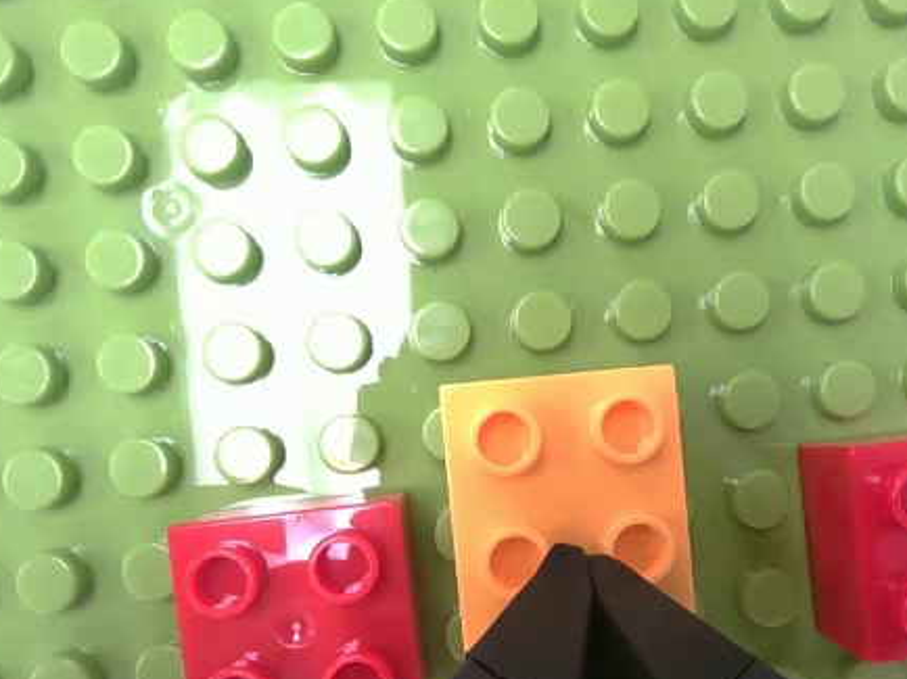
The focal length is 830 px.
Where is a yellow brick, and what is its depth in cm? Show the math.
Location: (567, 454)
Edge pixels: (453, 516), (684, 495)
Size in the image = √((684 − 453)² + (516 − 495)²) = 232 px
Physical size ≈ 2.9 cm
Depth = focal length × physical size / size in the image = 830 × 2.9 / 232 = 10.4 cm
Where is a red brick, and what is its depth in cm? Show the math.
Location: (295, 615)
Edge pixels: (181, 635), (415, 607)
Size in the image = √((415 − 181)² + (635 − 607)²) = 236 px
Physical size ≈ 2.8 cm
Depth = focal length × physical size / size in the image = 830 × 2.8 / 236 = 9.8 cm
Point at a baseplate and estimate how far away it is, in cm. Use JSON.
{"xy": [776, 151], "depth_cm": 11.4}
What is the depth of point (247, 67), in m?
0.113
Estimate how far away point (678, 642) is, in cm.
7.8
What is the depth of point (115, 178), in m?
0.111
